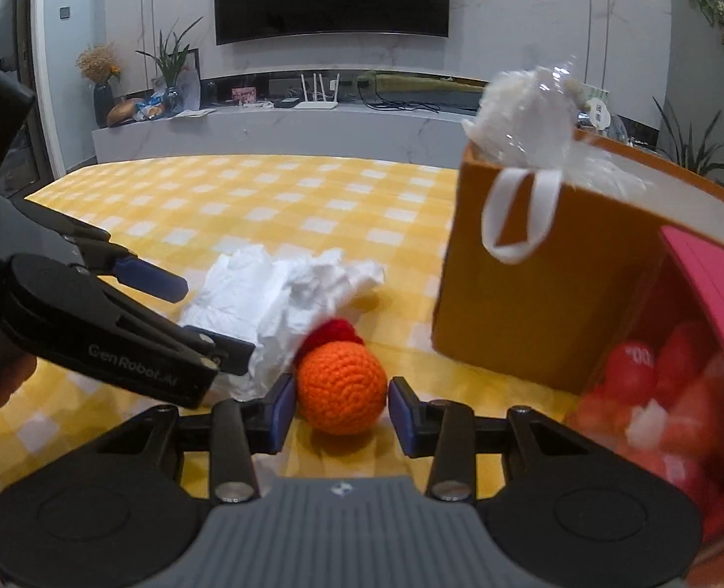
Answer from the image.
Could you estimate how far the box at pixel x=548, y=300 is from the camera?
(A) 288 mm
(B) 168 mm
B
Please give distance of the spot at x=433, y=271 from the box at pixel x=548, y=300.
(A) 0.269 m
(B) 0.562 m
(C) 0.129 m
C
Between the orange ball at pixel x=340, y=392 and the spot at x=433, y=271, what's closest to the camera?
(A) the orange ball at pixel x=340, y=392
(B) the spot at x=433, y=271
A
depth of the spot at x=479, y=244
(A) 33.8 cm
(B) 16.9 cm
B
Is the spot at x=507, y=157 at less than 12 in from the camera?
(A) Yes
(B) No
A
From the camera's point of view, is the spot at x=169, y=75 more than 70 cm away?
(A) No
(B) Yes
B
